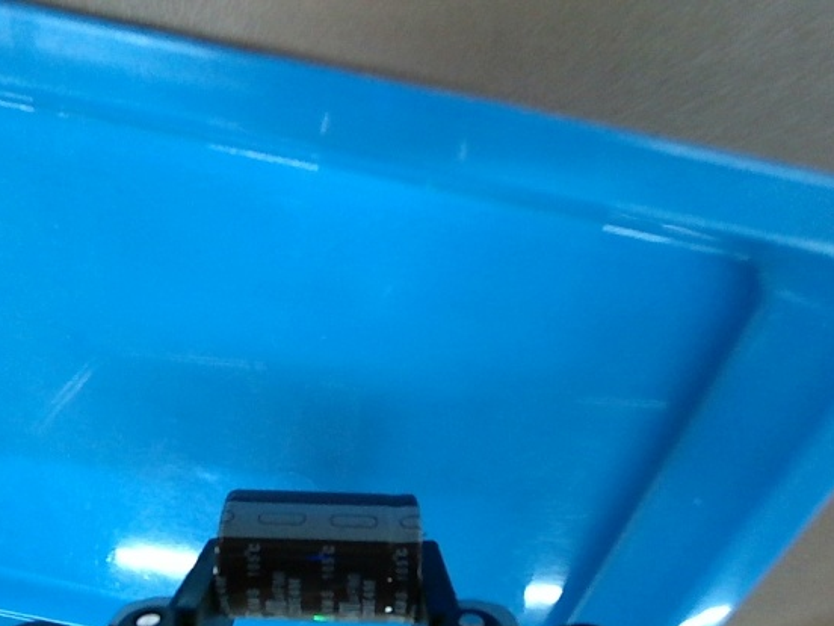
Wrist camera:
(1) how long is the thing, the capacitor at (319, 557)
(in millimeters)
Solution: Around 48 millimeters, longest side.
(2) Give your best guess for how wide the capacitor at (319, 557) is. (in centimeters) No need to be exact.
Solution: 3 centimeters
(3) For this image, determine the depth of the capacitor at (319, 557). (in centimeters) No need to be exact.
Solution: Close to 14 centimeters.
